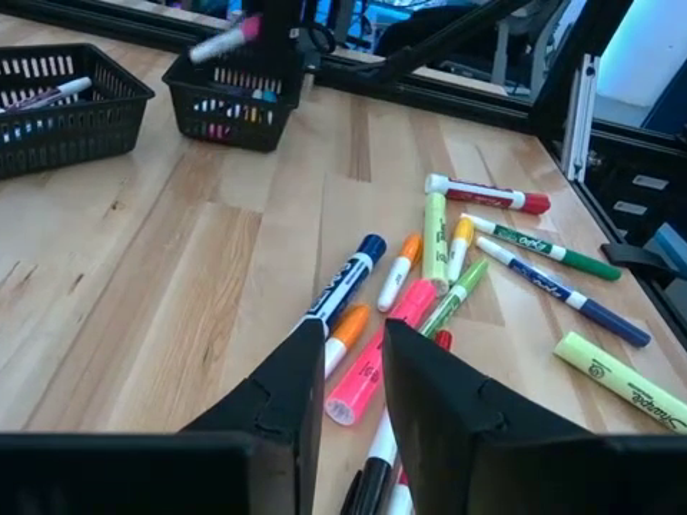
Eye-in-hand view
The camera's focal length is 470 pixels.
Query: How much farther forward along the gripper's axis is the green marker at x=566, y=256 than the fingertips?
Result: 261mm
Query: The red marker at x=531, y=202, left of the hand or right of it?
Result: Right
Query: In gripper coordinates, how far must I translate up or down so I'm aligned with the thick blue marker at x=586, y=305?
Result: Down 87mm
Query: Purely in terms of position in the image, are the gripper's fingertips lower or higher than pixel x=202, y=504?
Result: Higher
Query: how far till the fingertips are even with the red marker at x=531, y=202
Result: 326mm
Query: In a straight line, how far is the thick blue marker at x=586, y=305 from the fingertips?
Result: 291mm
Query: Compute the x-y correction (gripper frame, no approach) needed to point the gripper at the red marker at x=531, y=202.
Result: Right 191mm, then down 39mm
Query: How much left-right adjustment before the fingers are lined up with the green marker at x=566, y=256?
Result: Right 196mm
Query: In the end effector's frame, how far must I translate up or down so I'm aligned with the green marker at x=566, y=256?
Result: Down 69mm
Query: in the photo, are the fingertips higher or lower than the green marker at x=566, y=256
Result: Lower
